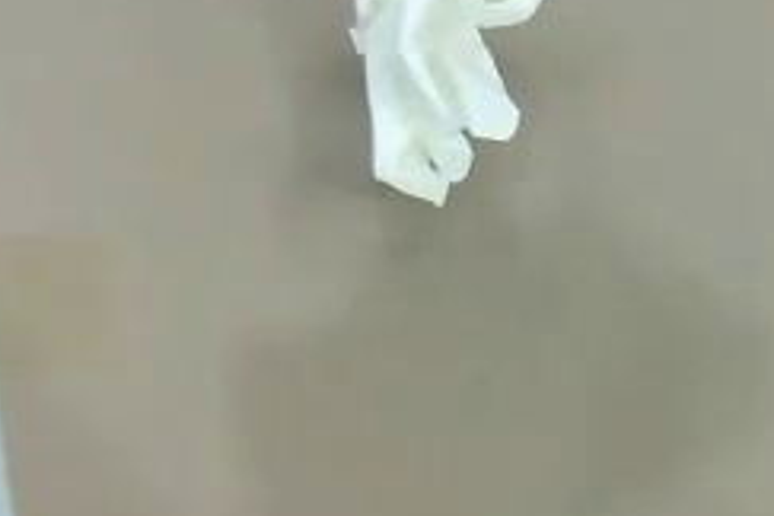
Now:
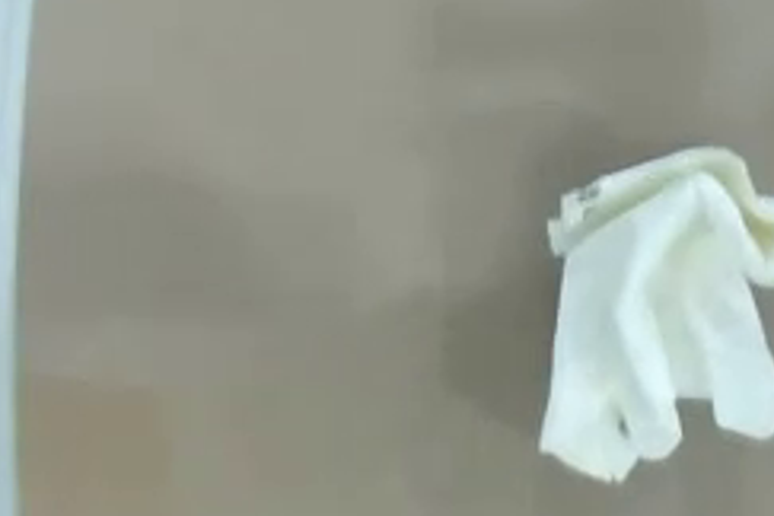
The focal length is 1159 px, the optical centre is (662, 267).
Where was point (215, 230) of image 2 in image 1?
[122, 98]
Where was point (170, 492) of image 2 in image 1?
[110, 304]
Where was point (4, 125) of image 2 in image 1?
out of view
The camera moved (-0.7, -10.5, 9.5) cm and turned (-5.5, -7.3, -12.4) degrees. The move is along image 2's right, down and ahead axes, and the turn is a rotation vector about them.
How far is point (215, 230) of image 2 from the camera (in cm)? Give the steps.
Match in image 1: (122, 98)
Lens distortion: too large to triangulate
Depth by eye ≈ 24.2 cm
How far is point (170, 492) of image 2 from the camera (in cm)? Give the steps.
Match in image 1: (110, 304)
Lens distortion: too large to triangulate
Depth by eye ≈ 25.1 cm
